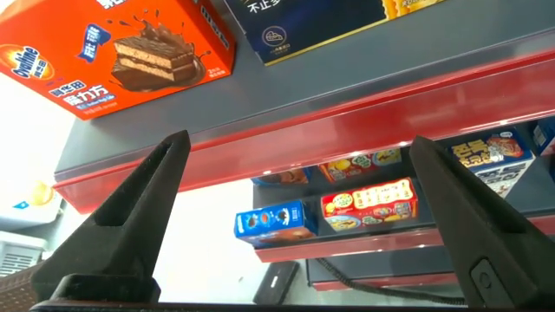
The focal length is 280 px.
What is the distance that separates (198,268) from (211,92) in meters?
1.123

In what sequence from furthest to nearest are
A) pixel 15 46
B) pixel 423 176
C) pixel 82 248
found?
pixel 15 46 → pixel 423 176 → pixel 82 248

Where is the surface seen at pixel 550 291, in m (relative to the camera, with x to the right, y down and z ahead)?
(0.061, 0.030, 0.062)

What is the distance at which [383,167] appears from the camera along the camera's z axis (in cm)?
54.4

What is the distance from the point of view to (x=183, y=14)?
0.605ft

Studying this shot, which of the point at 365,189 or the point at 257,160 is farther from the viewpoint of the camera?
the point at 365,189

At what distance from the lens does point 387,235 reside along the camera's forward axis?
1.635 feet

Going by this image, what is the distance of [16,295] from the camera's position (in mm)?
304

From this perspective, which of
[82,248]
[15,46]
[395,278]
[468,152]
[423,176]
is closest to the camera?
[82,248]

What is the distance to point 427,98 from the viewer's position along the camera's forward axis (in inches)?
6.76

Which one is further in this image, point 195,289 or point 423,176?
point 195,289

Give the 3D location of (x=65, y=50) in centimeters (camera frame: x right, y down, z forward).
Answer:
(-15.3, -7.8, 20.4)

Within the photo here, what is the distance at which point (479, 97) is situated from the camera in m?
0.167

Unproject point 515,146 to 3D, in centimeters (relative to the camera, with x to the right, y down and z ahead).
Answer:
(30.8, -1.5, 35.9)

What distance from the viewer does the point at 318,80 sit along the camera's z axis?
196 mm

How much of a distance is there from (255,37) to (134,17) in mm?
82

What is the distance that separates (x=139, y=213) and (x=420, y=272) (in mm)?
836

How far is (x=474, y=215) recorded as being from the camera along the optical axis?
82mm

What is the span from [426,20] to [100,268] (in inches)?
8.72

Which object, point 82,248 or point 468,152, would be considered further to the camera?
point 468,152

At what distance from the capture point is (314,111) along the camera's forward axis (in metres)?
0.190

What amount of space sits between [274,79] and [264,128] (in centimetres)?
4.0

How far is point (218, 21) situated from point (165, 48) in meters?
0.048
